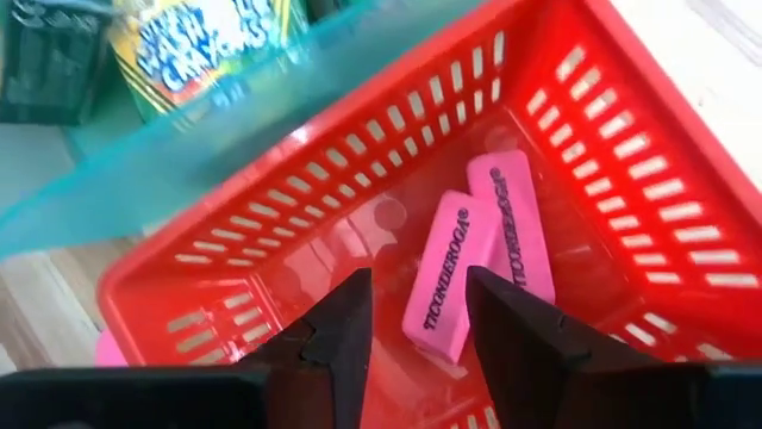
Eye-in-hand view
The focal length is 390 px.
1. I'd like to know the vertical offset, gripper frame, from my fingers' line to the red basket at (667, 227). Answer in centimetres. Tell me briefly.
1.5 cm up relative to the gripper axis.
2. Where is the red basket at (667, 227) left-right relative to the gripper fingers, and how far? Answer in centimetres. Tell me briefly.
Looks like 6.7 cm right.
